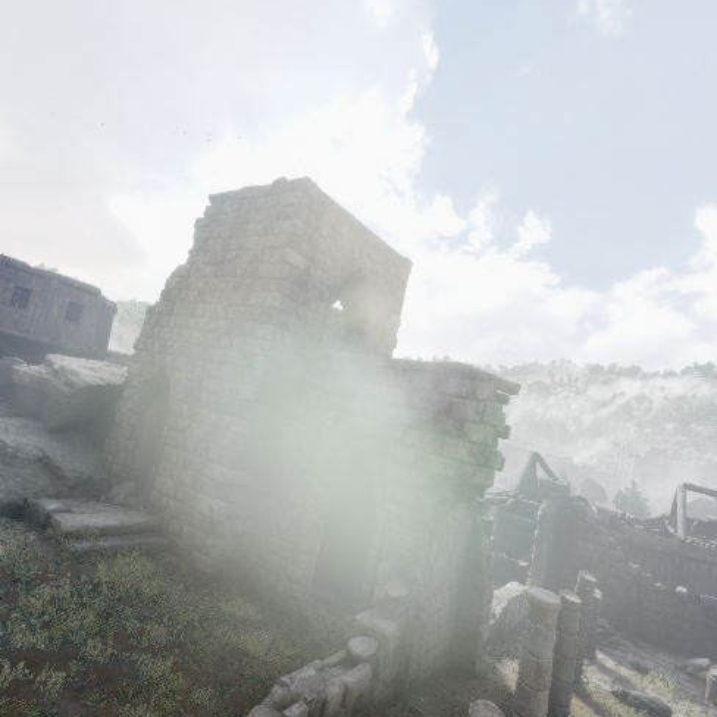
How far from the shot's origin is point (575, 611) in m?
11.0

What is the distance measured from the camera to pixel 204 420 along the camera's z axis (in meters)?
12.8

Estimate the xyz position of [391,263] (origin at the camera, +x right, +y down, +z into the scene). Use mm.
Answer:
(1182, -3350, 16416)

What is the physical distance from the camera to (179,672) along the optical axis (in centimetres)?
764

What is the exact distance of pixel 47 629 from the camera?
301 inches

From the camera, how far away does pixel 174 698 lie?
23.4 feet

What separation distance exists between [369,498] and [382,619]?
5280mm

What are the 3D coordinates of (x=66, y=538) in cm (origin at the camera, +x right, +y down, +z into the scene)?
(-653, 402, 1093)

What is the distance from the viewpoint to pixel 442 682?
10.9 meters

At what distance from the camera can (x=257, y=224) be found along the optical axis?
1352 cm

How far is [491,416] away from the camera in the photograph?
9452mm

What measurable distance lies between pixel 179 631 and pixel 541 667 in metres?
6.45

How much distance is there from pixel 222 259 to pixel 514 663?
15.0 meters

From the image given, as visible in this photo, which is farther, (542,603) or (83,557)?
(83,557)

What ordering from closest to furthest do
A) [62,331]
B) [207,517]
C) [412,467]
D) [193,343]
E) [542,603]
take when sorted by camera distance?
1. [542,603]
2. [412,467]
3. [207,517]
4. [193,343]
5. [62,331]

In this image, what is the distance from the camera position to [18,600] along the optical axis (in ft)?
26.5

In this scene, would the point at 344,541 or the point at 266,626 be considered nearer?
the point at 266,626

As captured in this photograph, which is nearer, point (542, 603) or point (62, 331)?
point (542, 603)

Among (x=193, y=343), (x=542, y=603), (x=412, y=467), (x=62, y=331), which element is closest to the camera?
(x=542, y=603)

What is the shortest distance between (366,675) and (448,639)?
4470 millimetres

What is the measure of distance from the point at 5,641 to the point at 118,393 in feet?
34.6

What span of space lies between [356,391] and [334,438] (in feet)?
4.18

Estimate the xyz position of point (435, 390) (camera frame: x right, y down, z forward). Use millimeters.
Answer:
(1714, 685, 10330)
